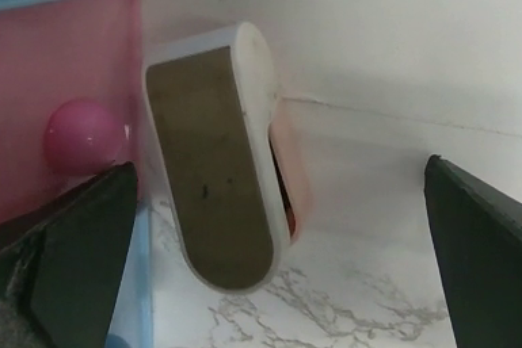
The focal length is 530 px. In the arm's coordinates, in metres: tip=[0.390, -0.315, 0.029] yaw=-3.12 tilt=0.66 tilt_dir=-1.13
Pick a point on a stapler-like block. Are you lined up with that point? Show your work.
Stapler-like block: at (212, 165)
Going straight down, the gripper lands at: (279, 173)
Error right in the picture ~ -0.009 m
Error up in the picture ~ 0.011 m
Picture right, in the arm's axes = (cos(yaw), sin(yaw)) = (cos(-3.12), sin(-3.12)) = (-1.000, -0.022)
Picture up, in the arm's axes = (-sin(yaw), cos(yaw)) = (0.022, -1.000)
Move = error right * picture right + error up * picture up = -0.009 * (-1.000, -0.022) + 0.011 * (0.022, -1.000) = (0.009, -0.011) m
Goal = tip + move = (0.390, -0.315) + (0.009, -0.011) = (0.399, -0.326) m
Length of the move = sqrt(0.009**2 + (-0.011)**2) = 0.014 m
Lined up (within 0.02 m)? 0.014 < 0.02, so yes
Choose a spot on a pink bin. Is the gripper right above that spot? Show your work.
Pink bin: at (22, 94)
Going straight down, the gripper lands at: (279, 173)
Error right in the picture ~ -0.046 m
Error up in the picture ~ 0.030 m
Picture right, in the arm's axes = (cos(yaw), sin(yaw)) = (cos(-3.12), sin(-3.12)) = (-1.000, -0.022)
Picture up, in the arm's axes = (-sin(yaw), cos(yaw)) = (0.022, -1.000)
Move = error right * picture right + error up * picture up = -0.046 * (-1.000, -0.022) + 0.030 * (0.022, -1.000) = (0.047, -0.029) m
Goal = tip + move = (0.390, -0.315) + (0.047, -0.029) = (0.437, -0.344) m
Length of the move = sqrt(0.047**2 + (-0.029)**2) = 0.055 m
Lined up (within 0.02 m)? 0.055 >= 0.02, so no
